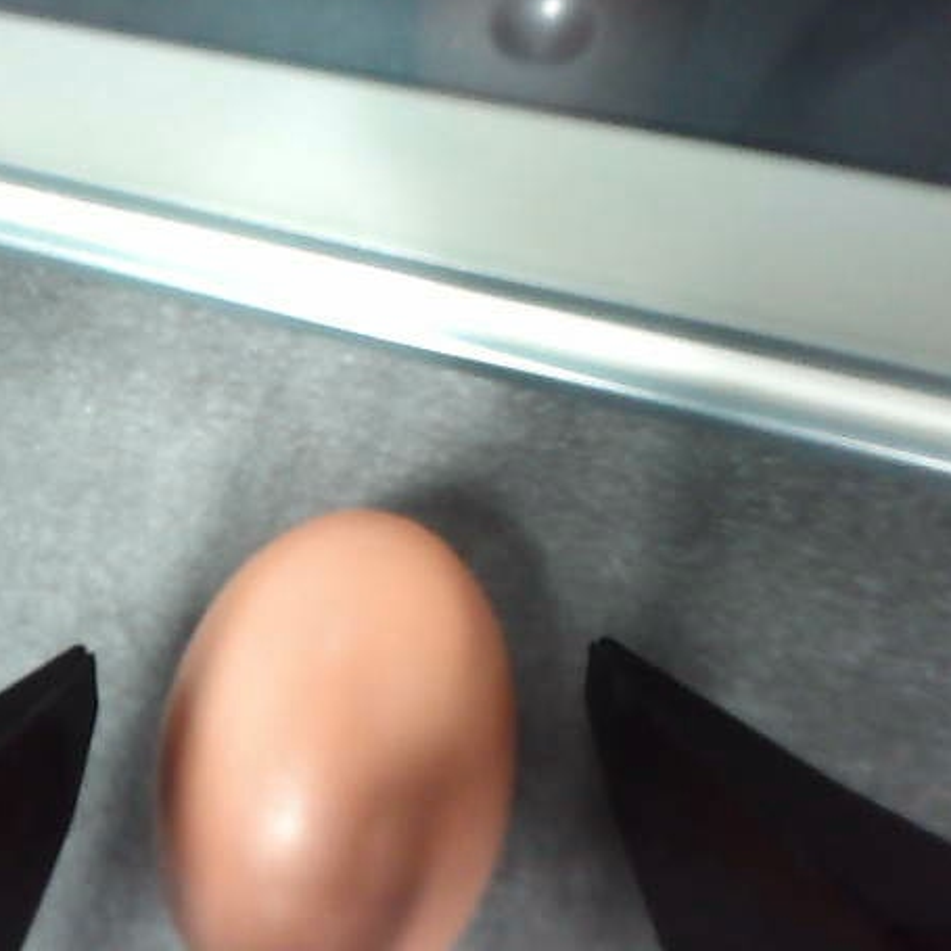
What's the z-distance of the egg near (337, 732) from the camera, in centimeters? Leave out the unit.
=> 10.5
